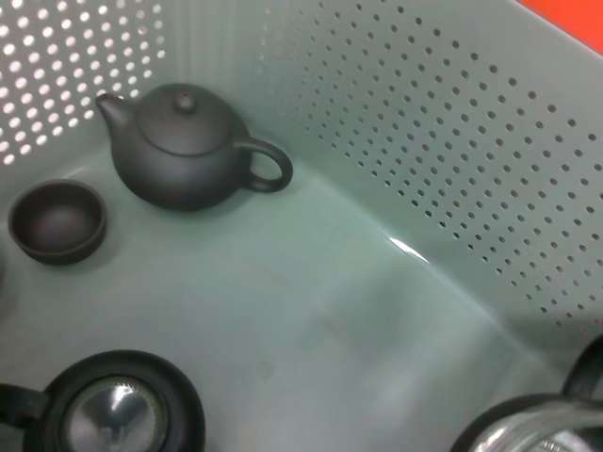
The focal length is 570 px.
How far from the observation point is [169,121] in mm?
321

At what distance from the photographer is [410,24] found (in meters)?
0.27

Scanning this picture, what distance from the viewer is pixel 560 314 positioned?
1.034 ft

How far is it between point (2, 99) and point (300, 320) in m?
0.19

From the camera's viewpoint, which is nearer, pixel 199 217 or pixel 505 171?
pixel 505 171

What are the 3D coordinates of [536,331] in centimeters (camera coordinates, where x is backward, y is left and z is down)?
(-33.1, -13.2, 6.0)

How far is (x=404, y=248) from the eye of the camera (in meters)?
0.36

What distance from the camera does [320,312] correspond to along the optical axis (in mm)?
329

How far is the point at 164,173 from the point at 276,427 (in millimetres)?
149

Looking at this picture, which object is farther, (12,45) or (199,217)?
(199,217)

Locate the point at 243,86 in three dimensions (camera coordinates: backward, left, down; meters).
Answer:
(-0.360, 0.040, -0.089)

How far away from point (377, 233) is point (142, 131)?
0.15 meters

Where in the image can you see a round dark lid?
[117, 410]

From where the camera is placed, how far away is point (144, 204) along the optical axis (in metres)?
0.34

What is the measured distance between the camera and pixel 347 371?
0.31m

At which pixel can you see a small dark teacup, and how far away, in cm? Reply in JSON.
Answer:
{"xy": [57, 221], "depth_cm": 31.9}

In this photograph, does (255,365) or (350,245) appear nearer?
(255,365)

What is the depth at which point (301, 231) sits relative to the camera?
13.98 inches

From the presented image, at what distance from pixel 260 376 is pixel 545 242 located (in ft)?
0.54
